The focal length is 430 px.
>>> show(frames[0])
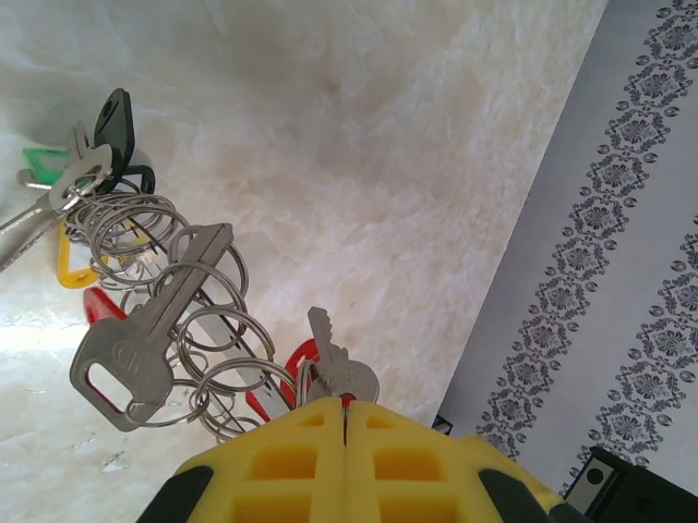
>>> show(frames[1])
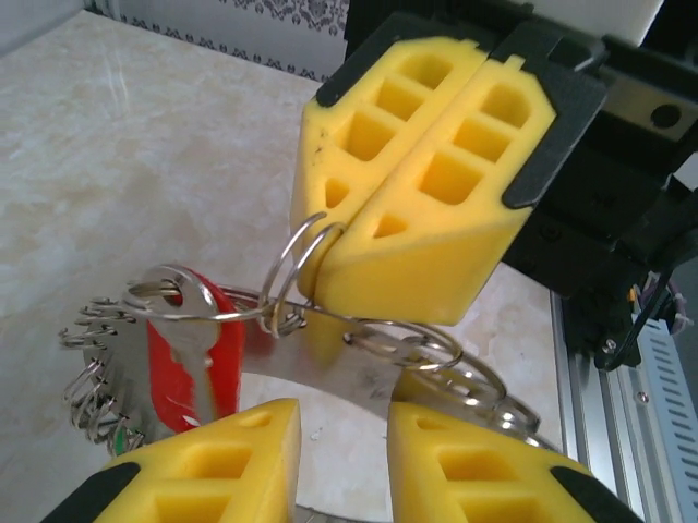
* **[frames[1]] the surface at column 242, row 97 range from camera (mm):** 573
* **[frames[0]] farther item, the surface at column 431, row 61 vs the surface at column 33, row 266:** surface at column 431, row 61
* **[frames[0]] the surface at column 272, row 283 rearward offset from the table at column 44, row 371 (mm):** 88
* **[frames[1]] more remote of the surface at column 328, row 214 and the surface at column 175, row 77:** surface at column 175, row 77
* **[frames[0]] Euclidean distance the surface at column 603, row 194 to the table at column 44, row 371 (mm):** 638
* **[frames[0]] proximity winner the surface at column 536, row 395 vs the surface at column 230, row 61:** surface at column 230, row 61
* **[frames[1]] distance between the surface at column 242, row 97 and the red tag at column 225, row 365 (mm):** 544
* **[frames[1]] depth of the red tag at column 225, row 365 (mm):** 101
